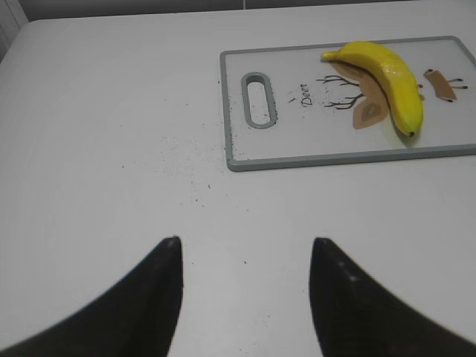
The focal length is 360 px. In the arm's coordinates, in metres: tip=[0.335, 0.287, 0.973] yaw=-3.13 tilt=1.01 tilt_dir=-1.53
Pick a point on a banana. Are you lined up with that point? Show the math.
Banana: pixel (387, 78)
Going straight down, the gripper lands: below the picture
Offset right in the picture ~ 0.169 m
Offset up in the picture ~ 0.317 m
Picture right, in the arm's axes = (cos(yaw), sin(yaw)) = (cos(-3.13), sin(-3.13)) = (-1.000, -0.012)
Picture up, in the arm's axes = (-sin(yaw), cos(yaw)) = (0.012, -1.000)
Move = offset right * picture right + offset up * picture up = 0.169 * (-1.000, -0.012) + 0.317 * (0.012, -1.000) = (-0.165, -0.319) m
New position = tip + move = (0.335, 0.287) + (-0.165, -0.319) = (0.170, -0.032) m
Length of the move = sqrt((-0.165)**2 + (-0.319)**2) = 0.359 m
Lined up (within 0.02 m)? 0.359 >= 0.02, so no
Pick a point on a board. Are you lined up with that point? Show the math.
Board: pixel (297, 149)
Going straight down, the gripper lands: below the picture
Offset right in the picture ~ 0.055 m
Offset up in the picture ~ 0.229 m
Picture right, in the arm's axes = (cos(yaw), sin(yaw)) = (cos(-3.13), sin(-3.13)) = (-1.000, -0.012)
Picture up, in the arm's axes = (-sin(yaw), cos(yaw)) = (0.012, -1.000)
Move = offset right * picture right + offset up * picture up = 0.055 * (-1.000, -0.012) + 0.229 * (0.012, -1.000) = (-0.052, -0.230) m
New position = tip + move = (0.335, 0.287) + (-0.052, -0.230) = (0.283, 0.057) m
Length of the move = sqrt((-0.052)**2 + (-0.230)**2) = 0.236 m
Lined up (within 0.02 m)? 0.236 >= 0.02, so no
